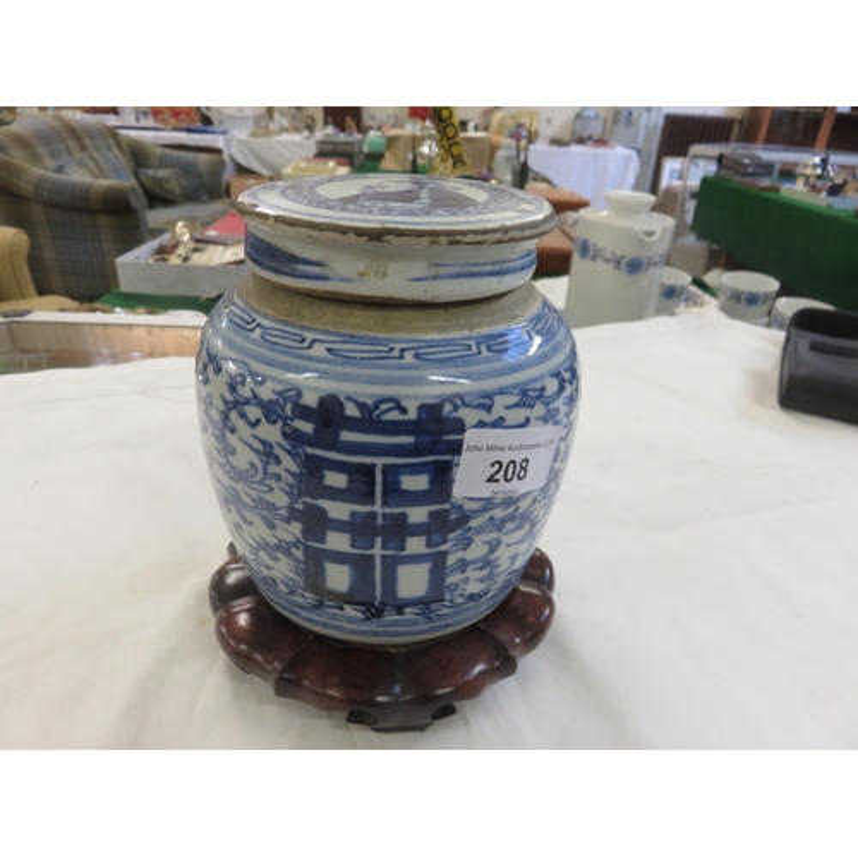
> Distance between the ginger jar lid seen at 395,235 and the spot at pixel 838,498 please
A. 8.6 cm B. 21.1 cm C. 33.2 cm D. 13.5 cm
C. 33.2 cm
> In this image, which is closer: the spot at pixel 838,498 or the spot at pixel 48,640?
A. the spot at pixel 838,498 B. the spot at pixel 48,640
B. the spot at pixel 48,640
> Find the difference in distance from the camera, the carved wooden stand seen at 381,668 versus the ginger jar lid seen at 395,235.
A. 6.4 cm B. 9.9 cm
A. 6.4 cm
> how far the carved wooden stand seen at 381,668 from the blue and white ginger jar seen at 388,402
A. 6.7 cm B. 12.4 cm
B. 12.4 cm
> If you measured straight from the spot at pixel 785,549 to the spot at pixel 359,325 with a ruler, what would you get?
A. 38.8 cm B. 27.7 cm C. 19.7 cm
B. 27.7 cm
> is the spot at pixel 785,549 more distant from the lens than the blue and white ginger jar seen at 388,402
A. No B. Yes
B. Yes
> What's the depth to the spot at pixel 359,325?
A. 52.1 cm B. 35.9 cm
B. 35.9 cm
